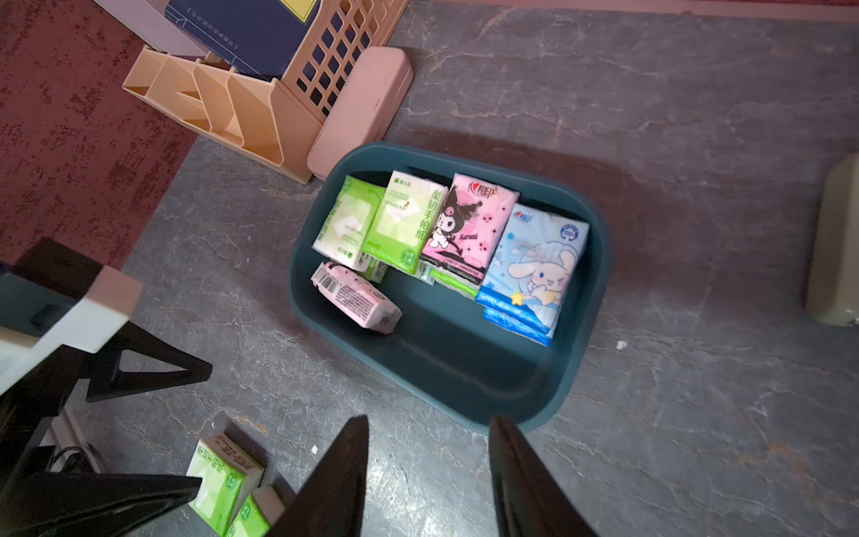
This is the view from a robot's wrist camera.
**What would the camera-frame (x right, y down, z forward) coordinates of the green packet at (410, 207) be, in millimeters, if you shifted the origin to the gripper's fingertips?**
(-12, -93, 156)

